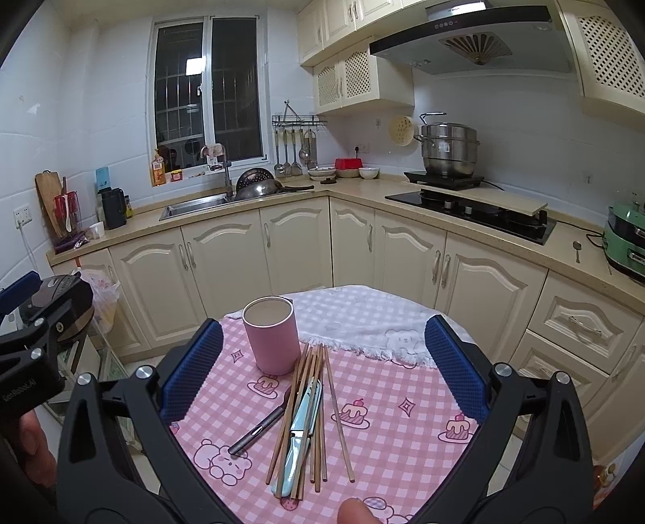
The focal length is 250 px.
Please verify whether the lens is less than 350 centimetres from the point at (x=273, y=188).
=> Yes.
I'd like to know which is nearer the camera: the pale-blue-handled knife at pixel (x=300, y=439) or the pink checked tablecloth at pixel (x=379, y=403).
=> The pale-blue-handled knife.
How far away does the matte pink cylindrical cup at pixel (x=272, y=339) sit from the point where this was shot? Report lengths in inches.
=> 13.4 inches.
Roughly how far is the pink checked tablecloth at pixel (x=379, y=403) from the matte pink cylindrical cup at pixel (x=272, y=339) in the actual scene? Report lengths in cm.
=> 18.5 centimetres.
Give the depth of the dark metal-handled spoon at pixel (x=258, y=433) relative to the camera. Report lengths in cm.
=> 26.3 centimetres.
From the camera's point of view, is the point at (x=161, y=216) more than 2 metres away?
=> No.
